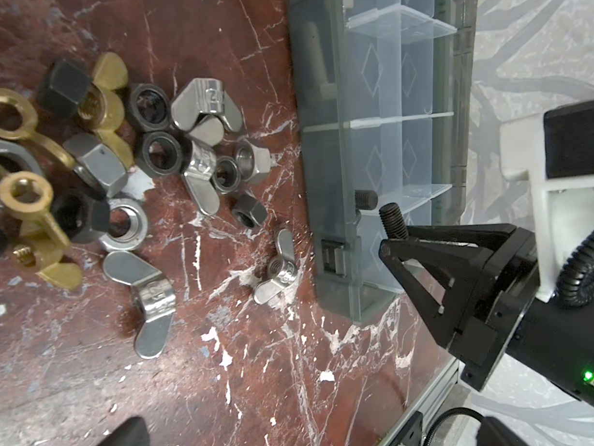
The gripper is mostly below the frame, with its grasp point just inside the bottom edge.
Q: Please give the horizontal and the vertical move that line up the jaws with the loose nuts. No need to be exact. Say it as you would aloud.
A: Left: nine centimetres, up: six centimetres
Q: How far does the TCP still need to travel forward to reach the level of the loose nuts? No need to be exact. Say it as you would aloud.
A: Seven centimetres
